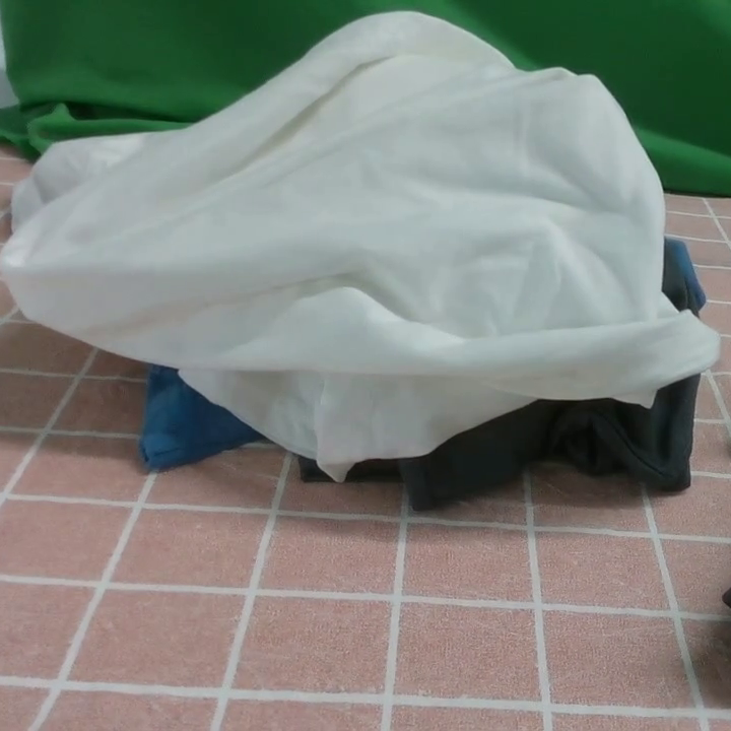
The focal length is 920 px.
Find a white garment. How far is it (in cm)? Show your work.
Location: (371, 250)
Edge pixels: (121, 354), (647, 158)
Size in pixels = √((647 − 121)² + (354 − 158)²) = 561 px
Actual size ≈ 21.7 cm
Distance = focal length × actual size ÷ size in pixels = 920 × 21.7 ÷ 561 = 35.6 cm
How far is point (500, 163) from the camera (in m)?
0.356
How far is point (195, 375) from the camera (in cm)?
35.2
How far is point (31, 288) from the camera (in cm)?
34.3
